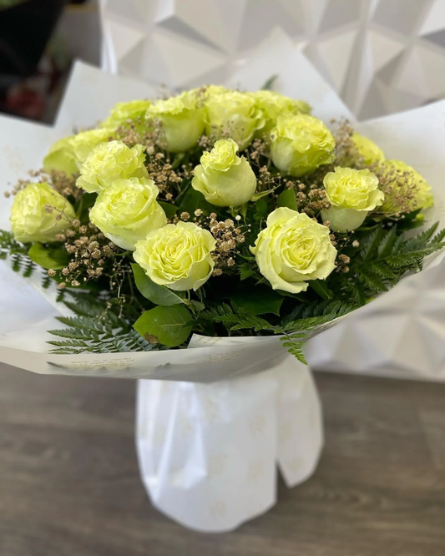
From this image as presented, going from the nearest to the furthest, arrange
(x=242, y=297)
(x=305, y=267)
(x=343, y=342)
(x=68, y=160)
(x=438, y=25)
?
(x=305, y=267), (x=242, y=297), (x=68, y=160), (x=438, y=25), (x=343, y=342)

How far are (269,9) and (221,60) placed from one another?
113 mm

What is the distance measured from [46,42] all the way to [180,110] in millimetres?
723

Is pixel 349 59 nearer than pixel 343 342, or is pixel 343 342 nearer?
pixel 349 59

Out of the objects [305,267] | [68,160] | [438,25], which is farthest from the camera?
[438,25]

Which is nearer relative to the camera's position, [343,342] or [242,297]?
[242,297]

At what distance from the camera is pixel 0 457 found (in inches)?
31.7

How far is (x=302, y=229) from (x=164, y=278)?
0.41 feet

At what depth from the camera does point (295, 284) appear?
0.37 meters

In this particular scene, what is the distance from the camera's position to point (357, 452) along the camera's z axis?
0.82 m

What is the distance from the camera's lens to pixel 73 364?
38cm

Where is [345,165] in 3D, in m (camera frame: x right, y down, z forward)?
(0.15, -0.14, 0.51)

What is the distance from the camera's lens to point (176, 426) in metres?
0.66

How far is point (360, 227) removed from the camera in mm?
476

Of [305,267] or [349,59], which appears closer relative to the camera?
[305,267]

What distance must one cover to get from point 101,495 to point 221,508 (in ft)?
0.75

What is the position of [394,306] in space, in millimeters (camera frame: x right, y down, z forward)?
(358, 60, 879)

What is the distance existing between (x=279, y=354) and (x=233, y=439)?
0.68 ft

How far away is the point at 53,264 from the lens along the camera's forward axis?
46 cm

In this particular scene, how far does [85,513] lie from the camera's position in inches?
28.7

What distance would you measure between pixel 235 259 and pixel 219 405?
29cm

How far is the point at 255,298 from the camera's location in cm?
43

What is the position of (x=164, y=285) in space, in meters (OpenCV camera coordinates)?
(-0.05, 0.01, 0.38)
